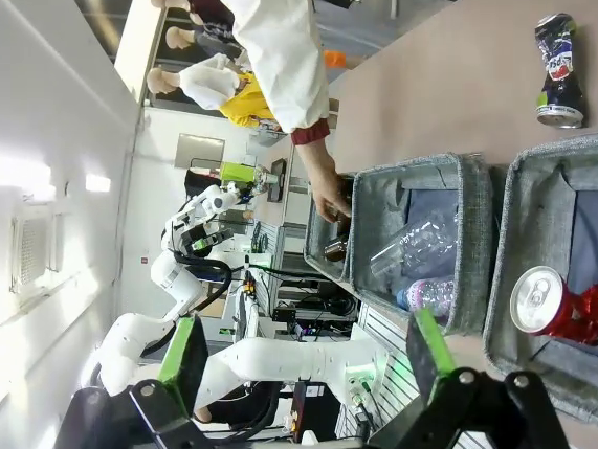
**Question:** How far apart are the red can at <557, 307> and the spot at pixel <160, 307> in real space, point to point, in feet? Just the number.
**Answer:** 19.6

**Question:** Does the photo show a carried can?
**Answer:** no

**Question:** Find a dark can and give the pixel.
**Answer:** <559, 59>

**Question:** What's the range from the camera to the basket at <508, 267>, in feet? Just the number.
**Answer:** 1.1

